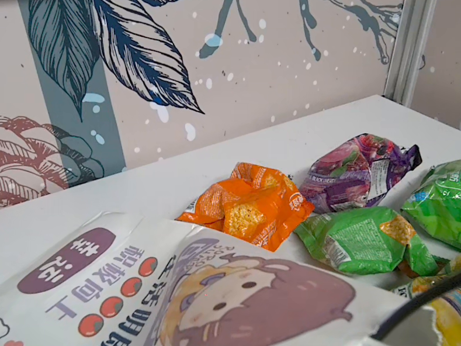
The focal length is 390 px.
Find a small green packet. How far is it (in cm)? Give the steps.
Location: (358, 241)
Edge pixels: (302, 240), (420, 240)
Size in the image = 420 − 302 = 118 px
Real size ≈ 11.5 cm
Depth = focal length × real size ÷ size in the image = 390 × 11.5 ÷ 118 = 38.0 cm
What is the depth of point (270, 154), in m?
0.617
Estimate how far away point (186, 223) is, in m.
0.424
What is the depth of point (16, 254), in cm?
45.3
